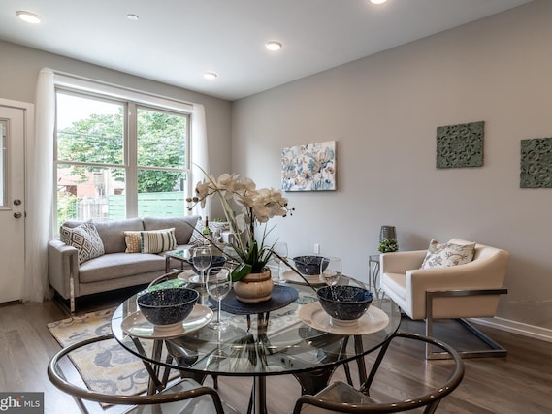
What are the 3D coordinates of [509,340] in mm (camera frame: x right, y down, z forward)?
(1821, 1041, 2400)

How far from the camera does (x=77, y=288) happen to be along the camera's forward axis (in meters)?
3.08

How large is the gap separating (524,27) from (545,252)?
1795mm

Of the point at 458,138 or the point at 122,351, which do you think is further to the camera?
the point at 458,138

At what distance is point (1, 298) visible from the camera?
132 inches

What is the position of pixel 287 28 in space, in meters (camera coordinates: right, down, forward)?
(0.11, -1.66, 2.94)

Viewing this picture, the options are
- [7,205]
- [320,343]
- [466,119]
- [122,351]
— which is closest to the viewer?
[320,343]

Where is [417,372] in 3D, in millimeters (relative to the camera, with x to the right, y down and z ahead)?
(900, 1051, 1976)

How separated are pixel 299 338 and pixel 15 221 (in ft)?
11.8

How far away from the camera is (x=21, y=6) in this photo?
2.69 meters

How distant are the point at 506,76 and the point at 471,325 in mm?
2122

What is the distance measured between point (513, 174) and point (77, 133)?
4.56 metres

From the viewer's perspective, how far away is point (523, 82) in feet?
8.12

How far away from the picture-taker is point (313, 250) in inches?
161

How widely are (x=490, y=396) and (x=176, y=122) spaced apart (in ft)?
15.4

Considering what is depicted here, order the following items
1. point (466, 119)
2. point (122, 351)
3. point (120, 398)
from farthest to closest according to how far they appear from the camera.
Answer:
point (466, 119), point (122, 351), point (120, 398)

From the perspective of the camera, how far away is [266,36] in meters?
3.08

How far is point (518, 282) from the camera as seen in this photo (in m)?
2.52

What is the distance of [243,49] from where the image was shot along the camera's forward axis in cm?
339

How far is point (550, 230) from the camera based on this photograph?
92.8 inches

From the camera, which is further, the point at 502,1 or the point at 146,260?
the point at 146,260

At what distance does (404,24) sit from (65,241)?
3883mm
